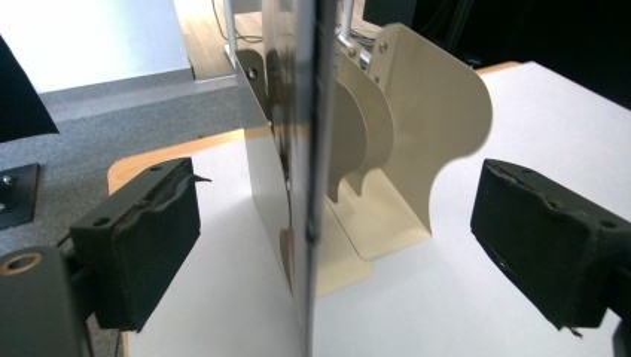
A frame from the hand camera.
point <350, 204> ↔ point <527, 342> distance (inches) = 8.0
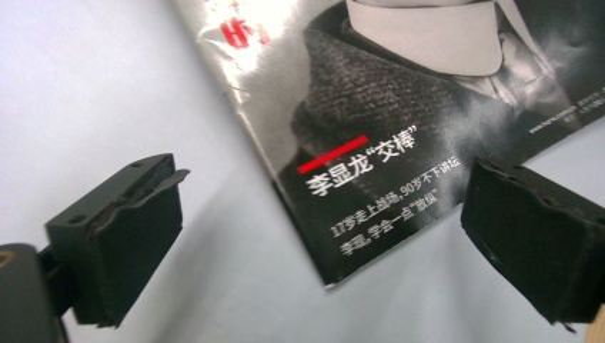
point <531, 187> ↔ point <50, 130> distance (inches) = 6.5
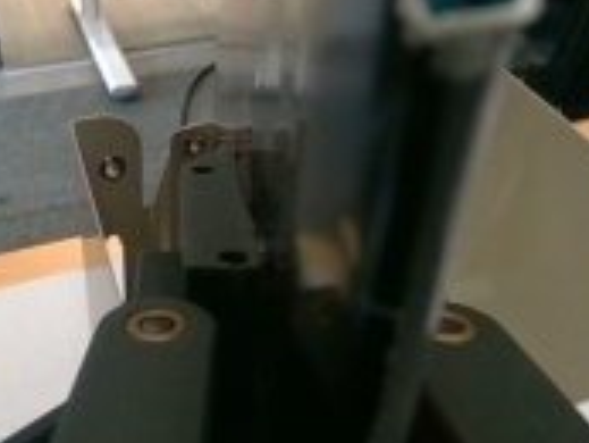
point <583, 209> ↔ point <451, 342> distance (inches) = 8.0
